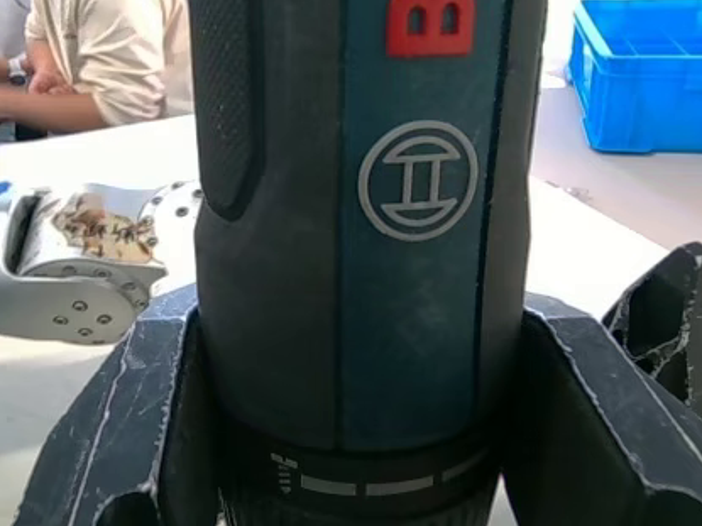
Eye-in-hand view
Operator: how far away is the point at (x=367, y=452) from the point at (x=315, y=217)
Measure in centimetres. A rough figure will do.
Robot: Approximately 3 centimetres
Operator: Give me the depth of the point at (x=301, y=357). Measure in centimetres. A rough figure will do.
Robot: Approximately 7 centimetres
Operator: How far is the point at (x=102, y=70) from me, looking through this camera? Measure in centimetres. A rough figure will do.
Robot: Approximately 97 centimetres
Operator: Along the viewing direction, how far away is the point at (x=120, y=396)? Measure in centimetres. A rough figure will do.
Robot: Approximately 6 centimetres
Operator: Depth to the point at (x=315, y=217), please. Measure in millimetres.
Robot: Approximately 61 millimetres
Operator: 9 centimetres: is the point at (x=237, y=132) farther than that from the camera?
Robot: No
